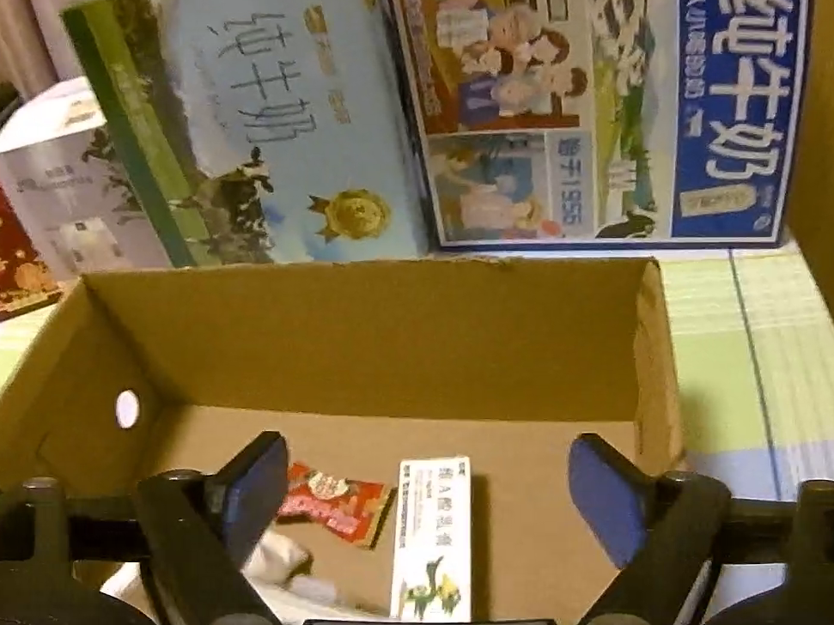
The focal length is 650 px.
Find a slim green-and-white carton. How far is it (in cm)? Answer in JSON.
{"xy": [434, 539], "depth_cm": 31.0}
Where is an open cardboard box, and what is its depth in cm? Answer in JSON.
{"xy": [372, 330], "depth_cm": 34.5}
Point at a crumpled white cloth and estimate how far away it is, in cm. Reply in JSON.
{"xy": [279, 555], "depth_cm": 32.1}
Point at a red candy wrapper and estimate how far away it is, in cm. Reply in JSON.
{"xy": [337, 500], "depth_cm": 35.2}
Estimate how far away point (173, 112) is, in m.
0.399
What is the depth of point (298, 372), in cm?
38.2
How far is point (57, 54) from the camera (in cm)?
128.8
